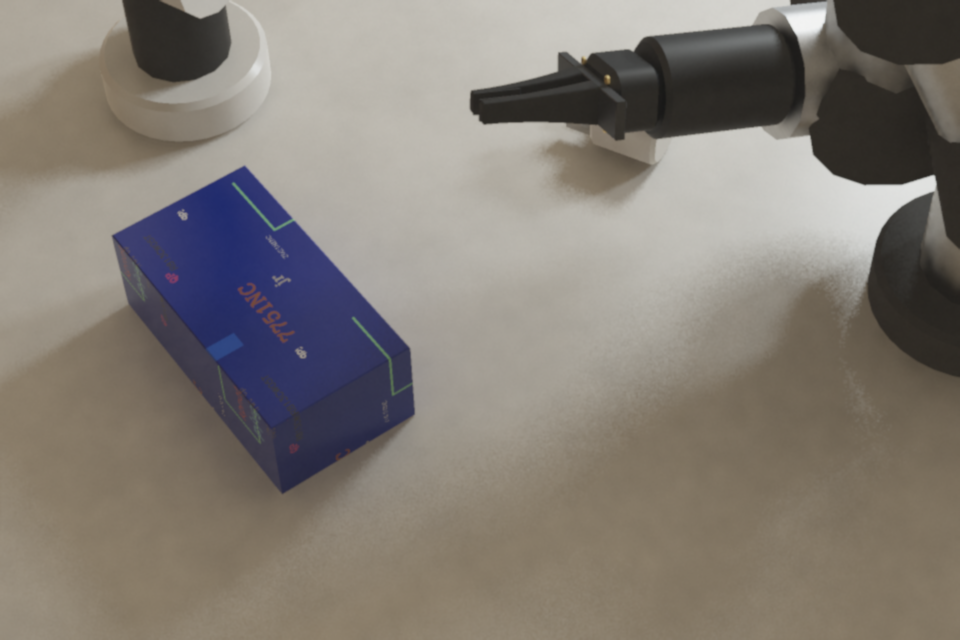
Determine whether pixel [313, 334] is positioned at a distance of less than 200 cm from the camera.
yes
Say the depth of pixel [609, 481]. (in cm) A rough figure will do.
114
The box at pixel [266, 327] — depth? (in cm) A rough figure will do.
113
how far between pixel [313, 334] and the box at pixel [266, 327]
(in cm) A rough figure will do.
3
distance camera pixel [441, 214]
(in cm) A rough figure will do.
127
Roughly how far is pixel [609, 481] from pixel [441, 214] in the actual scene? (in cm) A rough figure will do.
22
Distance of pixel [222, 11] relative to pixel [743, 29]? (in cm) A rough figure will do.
35
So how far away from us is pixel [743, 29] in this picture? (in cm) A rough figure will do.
112
